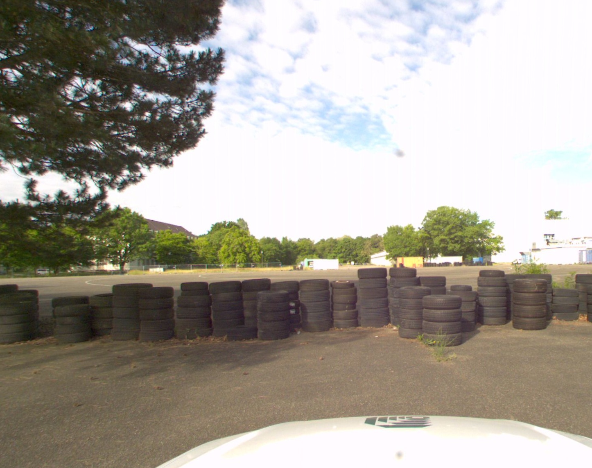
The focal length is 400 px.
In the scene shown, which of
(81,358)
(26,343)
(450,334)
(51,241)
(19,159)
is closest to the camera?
(450,334)

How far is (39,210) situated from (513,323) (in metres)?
12.4

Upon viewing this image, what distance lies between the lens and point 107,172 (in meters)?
9.73

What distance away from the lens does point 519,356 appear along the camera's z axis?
5.11 m

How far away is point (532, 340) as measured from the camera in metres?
6.13

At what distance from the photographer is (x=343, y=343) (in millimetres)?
6981

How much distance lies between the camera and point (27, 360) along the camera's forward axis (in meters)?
7.90

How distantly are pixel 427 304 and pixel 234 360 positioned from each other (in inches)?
127

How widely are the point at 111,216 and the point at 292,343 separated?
7.56 meters

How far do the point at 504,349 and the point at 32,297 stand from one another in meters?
10.4

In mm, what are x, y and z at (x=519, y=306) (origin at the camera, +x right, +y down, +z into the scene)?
(4593, 1452, 7283)

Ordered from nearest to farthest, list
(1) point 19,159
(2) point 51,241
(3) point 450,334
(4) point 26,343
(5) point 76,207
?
(3) point 450,334 < (1) point 19,159 < (4) point 26,343 < (2) point 51,241 < (5) point 76,207

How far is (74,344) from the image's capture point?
9.24m

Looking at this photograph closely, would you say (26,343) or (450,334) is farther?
(26,343)

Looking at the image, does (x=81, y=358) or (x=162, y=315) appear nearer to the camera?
(x=81, y=358)

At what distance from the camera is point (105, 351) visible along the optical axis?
8.35m

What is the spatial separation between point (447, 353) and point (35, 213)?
11533mm

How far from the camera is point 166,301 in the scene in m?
9.08

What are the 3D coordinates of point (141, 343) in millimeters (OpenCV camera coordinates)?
(-2945, 2222, 8855)

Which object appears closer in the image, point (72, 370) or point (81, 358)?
point (72, 370)

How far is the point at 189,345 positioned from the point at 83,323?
8.56 feet

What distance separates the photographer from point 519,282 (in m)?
7.30

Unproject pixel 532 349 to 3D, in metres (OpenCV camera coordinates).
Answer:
(3.74, 1.80, 5.53)
